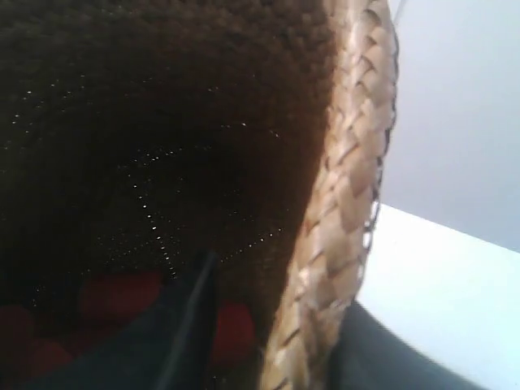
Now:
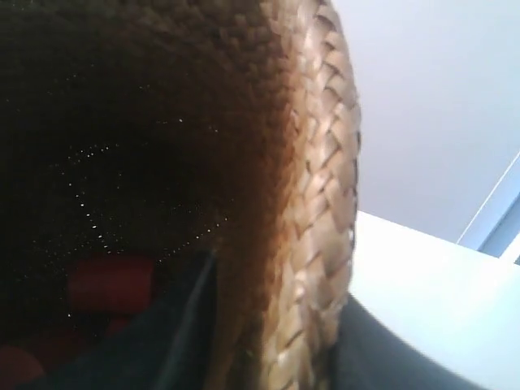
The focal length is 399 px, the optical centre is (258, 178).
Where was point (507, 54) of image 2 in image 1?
out of view
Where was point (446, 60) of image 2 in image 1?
out of view
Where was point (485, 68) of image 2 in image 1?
out of view
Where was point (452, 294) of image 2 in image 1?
out of view
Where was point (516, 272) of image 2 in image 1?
out of view
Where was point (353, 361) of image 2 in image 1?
on the gripper
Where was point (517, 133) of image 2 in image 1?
out of view
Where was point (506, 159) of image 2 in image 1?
out of view
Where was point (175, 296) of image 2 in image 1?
on the gripper
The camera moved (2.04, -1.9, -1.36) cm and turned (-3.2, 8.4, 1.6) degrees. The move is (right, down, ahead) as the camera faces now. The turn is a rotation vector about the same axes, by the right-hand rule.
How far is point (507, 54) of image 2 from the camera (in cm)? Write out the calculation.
Match in image 1: out of view, so can't triangulate
Depth by eye ~ 67.6 cm
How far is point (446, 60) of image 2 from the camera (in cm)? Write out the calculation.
Match in image 1: out of view, so can't triangulate
Depth by eye ~ 68.2 cm
